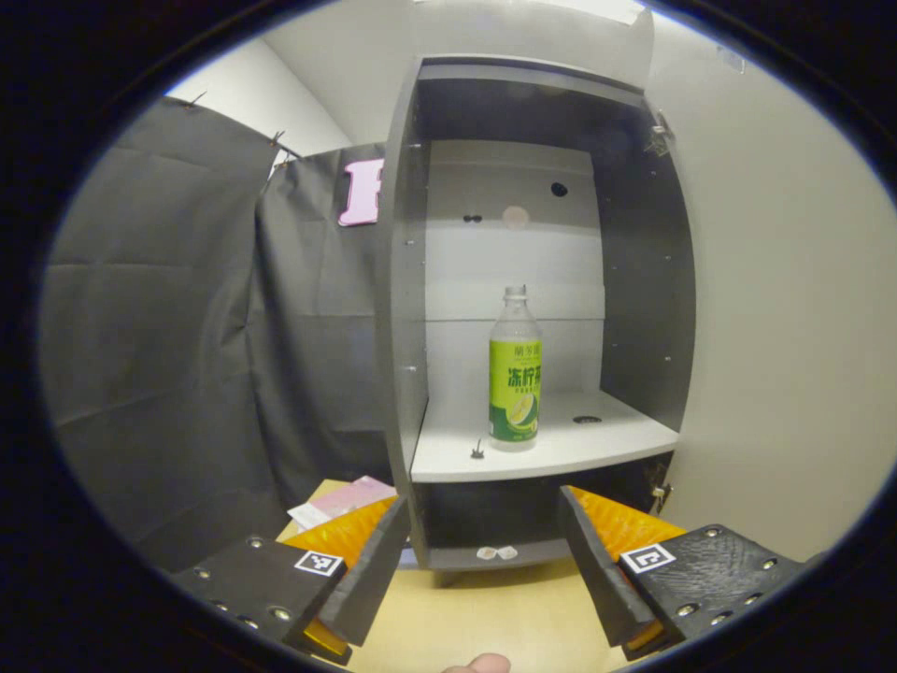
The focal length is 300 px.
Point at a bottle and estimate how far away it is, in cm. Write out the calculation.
Location: (516, 337)
Opposite edges: (490, 367), (541, 367)
Apparent size = 541 − 490 = 51 px
Actual size ≈ 6.2 cm
Distance = focal length × actual size ÷ apparent size = 300 × 6.2 ÷ 51 = 36.5 cm
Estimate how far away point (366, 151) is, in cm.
93.1
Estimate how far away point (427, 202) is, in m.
0.553
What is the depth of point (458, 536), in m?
0.411
